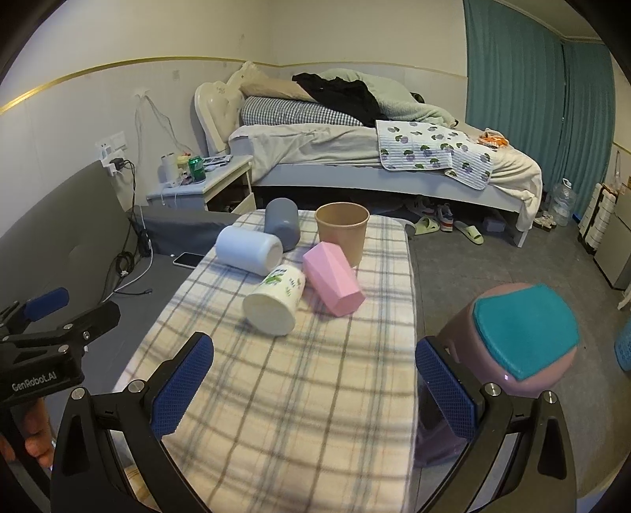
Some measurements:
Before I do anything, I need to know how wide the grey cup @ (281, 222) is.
66 mm or so.
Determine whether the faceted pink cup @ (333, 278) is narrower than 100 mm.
Yes.
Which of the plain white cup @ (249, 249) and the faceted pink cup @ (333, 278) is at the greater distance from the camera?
The plain white cup is the more distant one.
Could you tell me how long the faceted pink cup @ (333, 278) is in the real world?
Probably 111 mm.
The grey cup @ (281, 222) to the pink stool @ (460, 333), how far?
About 397 mm apart.
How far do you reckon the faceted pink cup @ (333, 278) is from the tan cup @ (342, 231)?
Around 83 mm, point to point.
